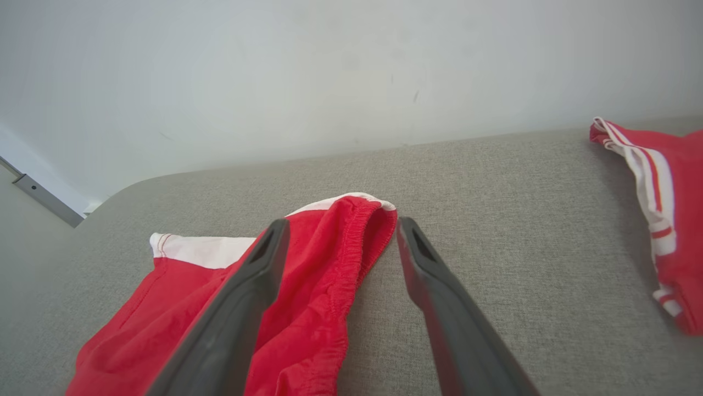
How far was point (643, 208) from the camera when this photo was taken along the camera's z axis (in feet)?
0.44

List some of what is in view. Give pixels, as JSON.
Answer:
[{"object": "gathered elastic waistband", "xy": [360, 247]}]

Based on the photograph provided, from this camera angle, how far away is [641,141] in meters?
0.17

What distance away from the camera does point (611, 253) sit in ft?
0.45

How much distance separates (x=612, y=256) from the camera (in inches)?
5.32

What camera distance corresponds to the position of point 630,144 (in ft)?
0.54
